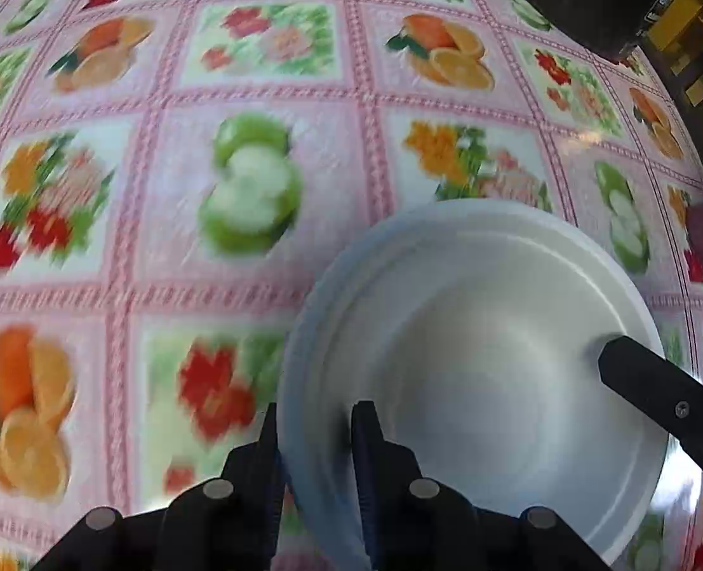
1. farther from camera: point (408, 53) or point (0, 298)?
point (408, 53)
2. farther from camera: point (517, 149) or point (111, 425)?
point (517, 149)
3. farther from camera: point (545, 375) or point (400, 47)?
point (400, 47)
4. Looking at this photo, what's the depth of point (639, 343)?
0.107 meters
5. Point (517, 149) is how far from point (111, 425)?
0.260 meters
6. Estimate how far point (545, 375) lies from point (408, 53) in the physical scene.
0.211 meters
